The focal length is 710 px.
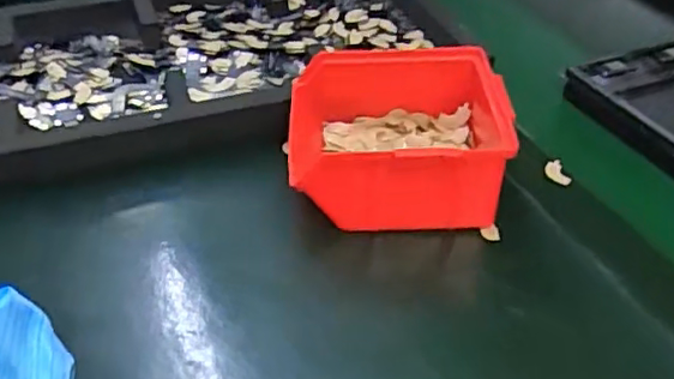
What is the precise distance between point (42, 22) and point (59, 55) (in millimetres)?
54

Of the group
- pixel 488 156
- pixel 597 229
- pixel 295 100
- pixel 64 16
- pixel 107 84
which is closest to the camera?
pixel 488 156

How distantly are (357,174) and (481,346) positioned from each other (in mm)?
117

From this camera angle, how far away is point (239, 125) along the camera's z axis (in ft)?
1.669

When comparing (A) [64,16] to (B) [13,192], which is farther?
(A) [64,16]

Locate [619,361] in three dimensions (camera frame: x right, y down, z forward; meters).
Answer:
(0.149, 0.091, 0.374)

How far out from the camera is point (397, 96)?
1.662ft

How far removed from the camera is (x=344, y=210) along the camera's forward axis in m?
0.432

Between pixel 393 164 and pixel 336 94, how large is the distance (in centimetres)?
11.7

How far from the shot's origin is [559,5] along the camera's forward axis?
2.611 ft

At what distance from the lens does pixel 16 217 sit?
459mm

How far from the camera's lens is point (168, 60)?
585mm

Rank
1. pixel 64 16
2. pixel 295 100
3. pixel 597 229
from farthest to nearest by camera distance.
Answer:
pixel 64 16 → pixel 295 100 → pixel 597 229

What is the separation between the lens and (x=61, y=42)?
0.606 m

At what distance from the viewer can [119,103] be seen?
54.1cm

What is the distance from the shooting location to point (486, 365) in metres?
0.376

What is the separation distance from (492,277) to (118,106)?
309mm

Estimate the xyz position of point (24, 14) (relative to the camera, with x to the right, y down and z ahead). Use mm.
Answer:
(-271, -152, 611)

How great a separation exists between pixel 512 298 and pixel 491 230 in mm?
53

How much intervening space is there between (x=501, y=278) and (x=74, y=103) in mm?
339

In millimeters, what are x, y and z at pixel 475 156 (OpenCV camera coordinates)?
(78, -19, 398)

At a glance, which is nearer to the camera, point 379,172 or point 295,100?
point 379,172

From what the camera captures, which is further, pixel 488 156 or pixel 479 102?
pixel 479 102
